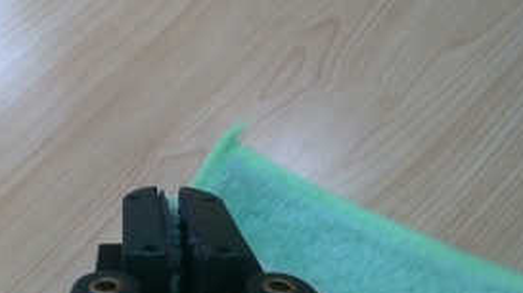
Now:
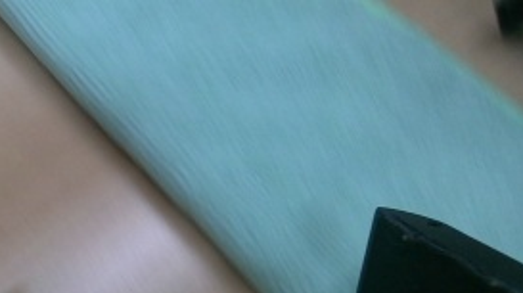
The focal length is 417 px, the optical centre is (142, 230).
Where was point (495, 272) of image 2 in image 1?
on the gripper
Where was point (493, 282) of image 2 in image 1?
on the gripper
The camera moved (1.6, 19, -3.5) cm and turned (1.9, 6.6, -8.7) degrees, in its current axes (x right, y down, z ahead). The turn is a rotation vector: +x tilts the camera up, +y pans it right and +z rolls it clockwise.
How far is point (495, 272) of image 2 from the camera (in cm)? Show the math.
Match in image 1: it moves with the camera, so can't triangulate
Depth by eye ~ 6.0 cm
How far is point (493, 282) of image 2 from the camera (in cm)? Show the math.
Match in image 1: it moves with the camera, so can't triangulate
Depth by eye ~ 5.8 cm
